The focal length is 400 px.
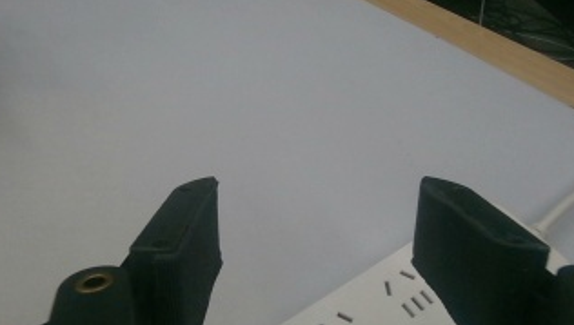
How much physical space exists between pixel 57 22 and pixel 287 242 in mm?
365

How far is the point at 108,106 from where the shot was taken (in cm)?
33.4

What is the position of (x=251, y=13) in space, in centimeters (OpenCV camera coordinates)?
(-4.1, -16.8, 45.4)

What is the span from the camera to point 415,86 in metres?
0.37

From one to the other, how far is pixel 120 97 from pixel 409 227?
26.1 centimetres

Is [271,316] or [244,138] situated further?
[244,138]

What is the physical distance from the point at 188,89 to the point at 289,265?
0.20m

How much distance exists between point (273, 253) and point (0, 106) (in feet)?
0.89

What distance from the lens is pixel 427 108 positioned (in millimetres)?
350

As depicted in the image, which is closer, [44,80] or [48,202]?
[48,202]

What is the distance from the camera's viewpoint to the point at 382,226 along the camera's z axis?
263 mm

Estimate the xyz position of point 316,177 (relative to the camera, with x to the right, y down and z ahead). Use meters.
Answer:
(0.022, 0.011, 0.290)

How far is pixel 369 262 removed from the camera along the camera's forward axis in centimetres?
24.4

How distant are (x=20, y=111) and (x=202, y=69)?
15.9 centimetres

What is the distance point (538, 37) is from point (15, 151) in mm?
2062

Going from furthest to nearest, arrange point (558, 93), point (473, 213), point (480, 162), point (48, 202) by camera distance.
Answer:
1. point (558, 93)
2. point (480, 162)
3. point (48, 202)
4. point (473, 213)

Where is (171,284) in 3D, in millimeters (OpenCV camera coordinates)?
(-20, 21, 67)

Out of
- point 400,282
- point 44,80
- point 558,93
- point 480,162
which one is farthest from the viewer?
point 558,93

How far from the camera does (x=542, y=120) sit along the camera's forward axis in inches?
13.48

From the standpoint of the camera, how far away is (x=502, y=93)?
0.36m

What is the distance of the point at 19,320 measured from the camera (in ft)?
0.68

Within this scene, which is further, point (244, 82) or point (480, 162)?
point (244, 82)

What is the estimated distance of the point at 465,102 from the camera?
357 mm
